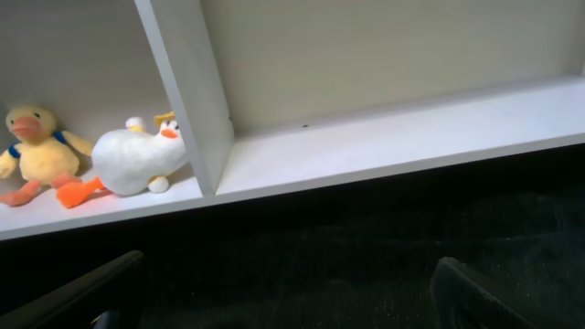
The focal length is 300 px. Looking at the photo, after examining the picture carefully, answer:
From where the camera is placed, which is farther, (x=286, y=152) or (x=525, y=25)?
(x=525, y=25)

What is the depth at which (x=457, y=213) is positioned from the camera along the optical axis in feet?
1.164

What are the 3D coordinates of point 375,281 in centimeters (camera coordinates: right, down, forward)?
(8.2, 11.2, 29.2)

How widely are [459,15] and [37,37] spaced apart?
1.844 ft

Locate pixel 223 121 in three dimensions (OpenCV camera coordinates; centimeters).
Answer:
(-9.3, -6.4, 41.1)

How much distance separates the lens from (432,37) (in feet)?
1.411

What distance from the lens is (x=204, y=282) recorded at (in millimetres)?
333

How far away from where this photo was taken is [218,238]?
1.296 feet

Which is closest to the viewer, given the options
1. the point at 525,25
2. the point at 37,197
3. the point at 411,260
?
the point at 411,260

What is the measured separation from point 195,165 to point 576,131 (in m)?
0.398

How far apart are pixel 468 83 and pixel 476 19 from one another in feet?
0.298

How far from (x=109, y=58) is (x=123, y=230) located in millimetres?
250

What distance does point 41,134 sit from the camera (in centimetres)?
38.9

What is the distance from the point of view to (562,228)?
1.019ft

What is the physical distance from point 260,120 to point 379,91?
0.192 m

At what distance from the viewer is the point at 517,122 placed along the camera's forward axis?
0.352 meters

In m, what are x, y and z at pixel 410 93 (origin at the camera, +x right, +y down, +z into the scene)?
(0.188, -0.116, 0.468)

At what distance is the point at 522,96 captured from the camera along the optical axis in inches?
16.60

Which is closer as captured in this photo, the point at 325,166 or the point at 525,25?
the point at 325,166

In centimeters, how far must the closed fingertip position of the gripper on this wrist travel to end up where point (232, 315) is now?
22.8

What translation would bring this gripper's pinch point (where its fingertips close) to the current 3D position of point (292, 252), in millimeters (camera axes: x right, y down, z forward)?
(1, 68, 248)

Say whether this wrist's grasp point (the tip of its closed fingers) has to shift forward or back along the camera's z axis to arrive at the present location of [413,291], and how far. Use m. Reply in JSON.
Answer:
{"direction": "forward", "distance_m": 0.177}

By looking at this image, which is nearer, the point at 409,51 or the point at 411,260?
the point at 411,260

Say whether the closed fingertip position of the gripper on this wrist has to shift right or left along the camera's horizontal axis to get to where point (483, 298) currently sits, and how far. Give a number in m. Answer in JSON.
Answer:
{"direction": "right", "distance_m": 0.047}

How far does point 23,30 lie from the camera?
0.373 metres

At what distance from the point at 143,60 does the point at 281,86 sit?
19.2 centimetres

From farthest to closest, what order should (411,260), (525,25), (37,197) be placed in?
(525,25), (37,197), (411,260)
